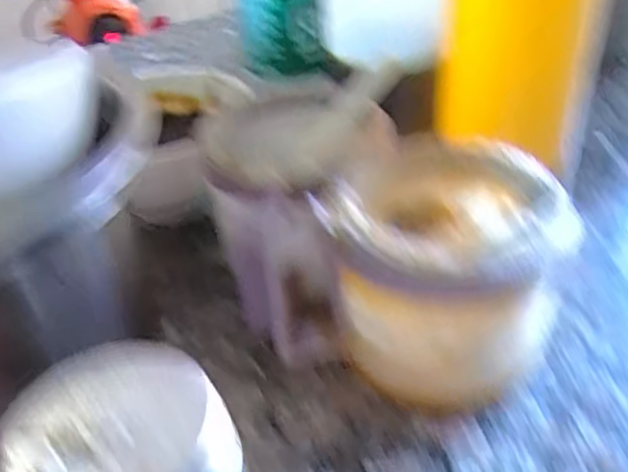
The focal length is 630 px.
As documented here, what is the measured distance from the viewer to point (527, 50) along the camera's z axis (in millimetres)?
301

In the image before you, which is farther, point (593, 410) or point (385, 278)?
point (593, 410)

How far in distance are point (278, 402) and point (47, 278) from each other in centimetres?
10.2

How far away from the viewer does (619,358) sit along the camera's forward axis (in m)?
0.27

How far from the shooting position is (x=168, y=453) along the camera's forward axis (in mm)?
144

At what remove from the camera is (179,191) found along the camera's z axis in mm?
336

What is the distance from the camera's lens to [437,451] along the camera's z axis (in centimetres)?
23.4

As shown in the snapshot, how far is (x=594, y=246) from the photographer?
312mm

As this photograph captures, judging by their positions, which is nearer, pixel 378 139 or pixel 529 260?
pixel 529 260

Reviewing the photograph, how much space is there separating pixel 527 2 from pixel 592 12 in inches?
1.15

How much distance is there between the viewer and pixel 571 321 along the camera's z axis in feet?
0.93

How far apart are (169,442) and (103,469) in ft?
0.05

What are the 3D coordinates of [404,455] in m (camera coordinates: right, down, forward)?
(0.034, 0.082, 0.235)

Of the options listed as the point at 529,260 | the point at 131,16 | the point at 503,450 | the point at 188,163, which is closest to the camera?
the point at 529,260

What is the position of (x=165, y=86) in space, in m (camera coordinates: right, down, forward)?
(-0.095, -0.096, 0.406)

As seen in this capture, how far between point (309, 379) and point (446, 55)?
0.544 ft

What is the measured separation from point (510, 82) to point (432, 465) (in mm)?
188

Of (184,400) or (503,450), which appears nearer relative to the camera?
(184,400)

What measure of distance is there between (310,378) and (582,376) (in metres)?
0.11

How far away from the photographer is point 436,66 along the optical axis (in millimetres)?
307

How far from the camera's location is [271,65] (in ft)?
1.18

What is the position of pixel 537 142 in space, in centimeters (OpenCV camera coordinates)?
(12.1, -5.1, 34.2)

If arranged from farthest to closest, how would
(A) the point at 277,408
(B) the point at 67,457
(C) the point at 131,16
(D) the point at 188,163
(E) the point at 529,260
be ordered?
1. (C) the point at 131,16
2. (D) the point at 188,163
3. (A) the point at 277,408
4. (E) the point at 529,260
5. (B) the point at 67,457
